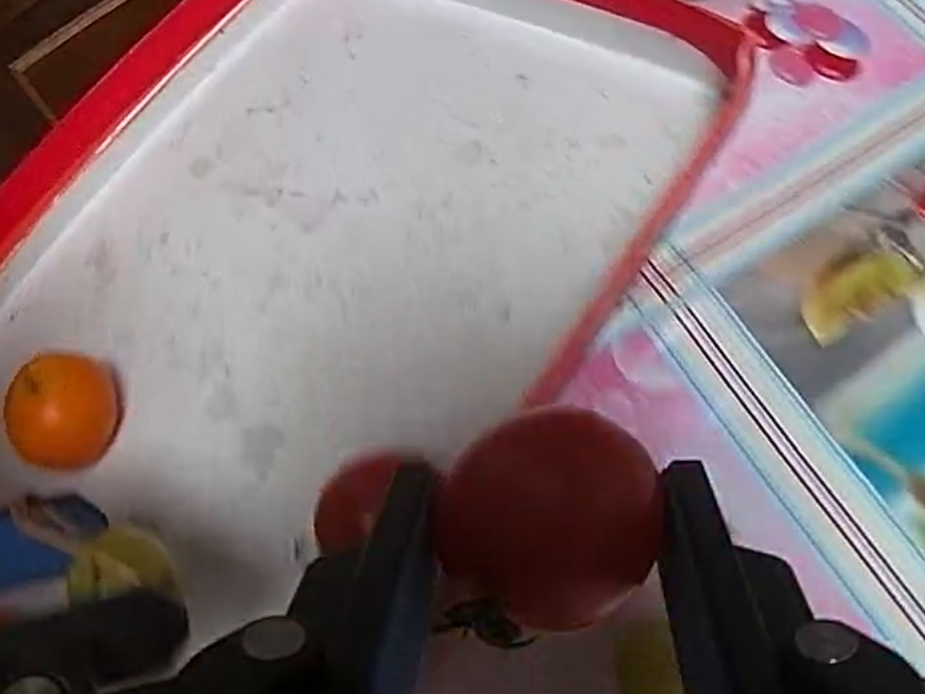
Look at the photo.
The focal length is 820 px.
**Question:** I'm curious how wide the red tomato is. Report lengths in mm.
**Answer:** That'd be about 31 mm.

